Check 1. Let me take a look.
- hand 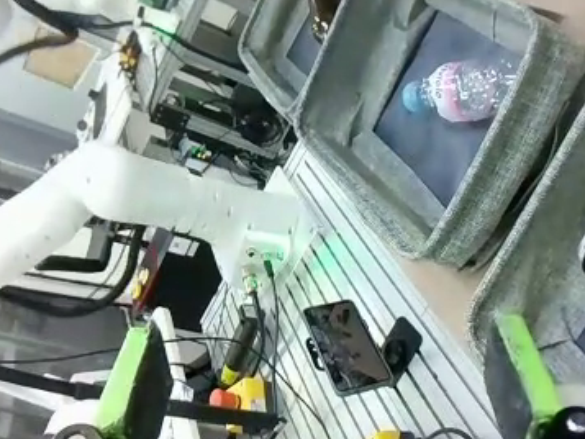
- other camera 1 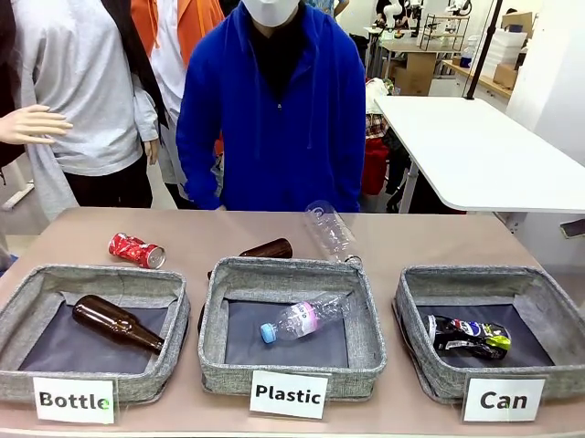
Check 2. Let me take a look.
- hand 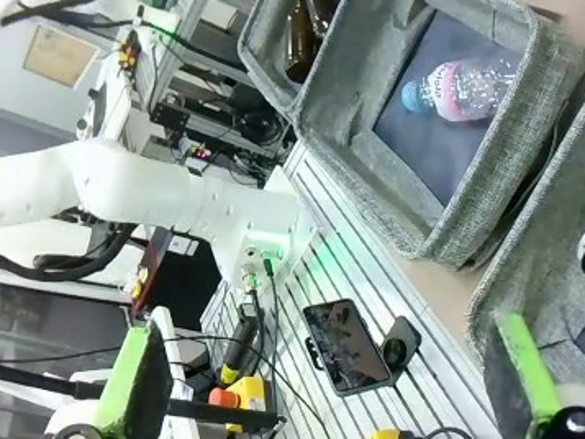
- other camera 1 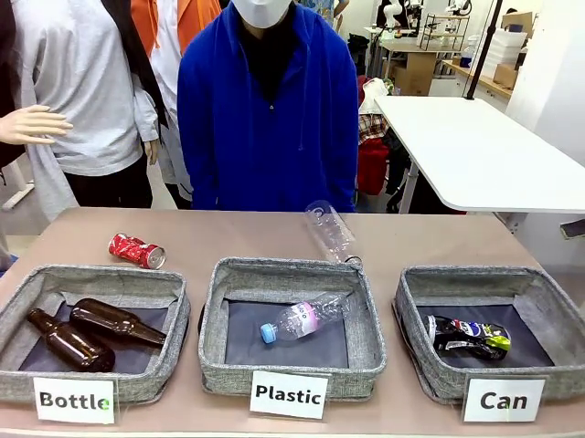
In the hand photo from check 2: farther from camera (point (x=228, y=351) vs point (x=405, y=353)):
point (x=228, y=351)
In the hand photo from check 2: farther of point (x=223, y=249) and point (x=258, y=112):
point (x=258, y=112)
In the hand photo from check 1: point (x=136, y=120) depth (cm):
248
